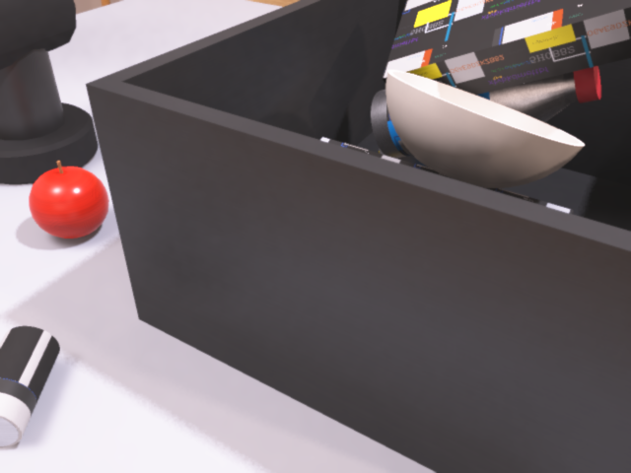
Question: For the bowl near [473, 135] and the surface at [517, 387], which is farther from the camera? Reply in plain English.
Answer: The bowl near [473, 135] is more distant.

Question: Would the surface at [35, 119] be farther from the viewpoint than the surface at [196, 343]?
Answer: Yes

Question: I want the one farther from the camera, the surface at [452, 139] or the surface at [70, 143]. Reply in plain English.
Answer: The surface at [70, 143] is further away.

